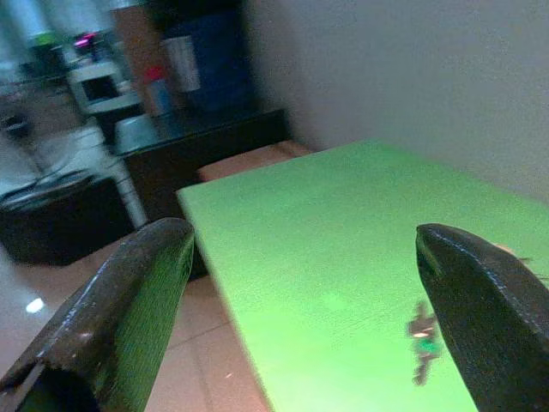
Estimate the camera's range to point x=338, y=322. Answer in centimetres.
It's about 35 centimetres away.
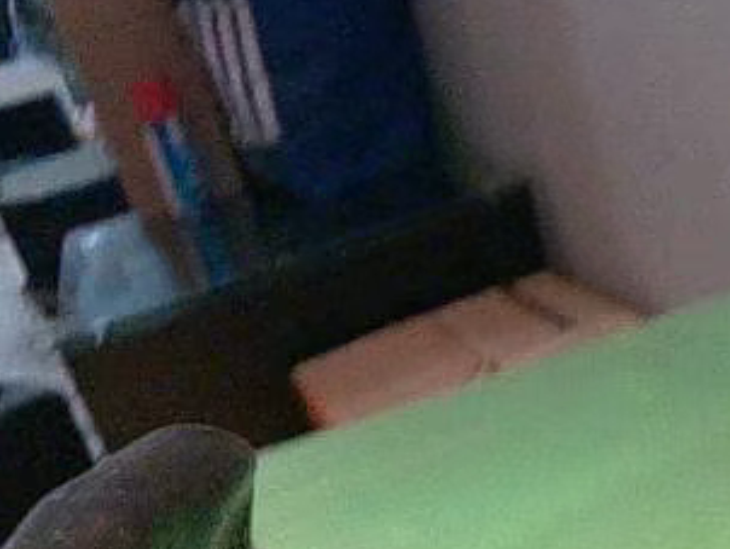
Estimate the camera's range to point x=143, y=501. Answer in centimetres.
It's about 8 centimetres away.
